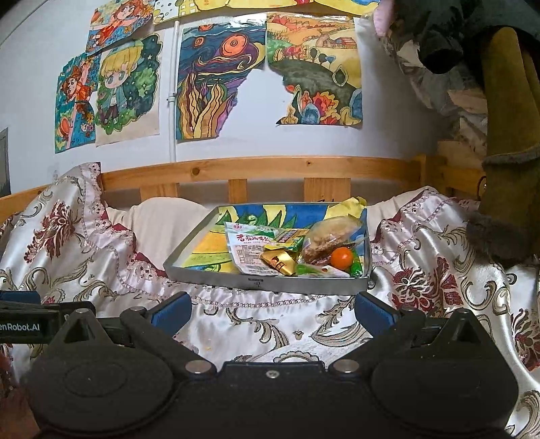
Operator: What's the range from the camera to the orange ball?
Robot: 0.336 meters
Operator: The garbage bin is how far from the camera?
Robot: no garbage bin visible
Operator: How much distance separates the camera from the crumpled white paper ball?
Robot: not in this picture
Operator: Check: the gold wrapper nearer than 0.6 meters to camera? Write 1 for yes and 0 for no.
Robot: 1
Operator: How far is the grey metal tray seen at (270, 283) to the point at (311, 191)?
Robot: 0.311 meters
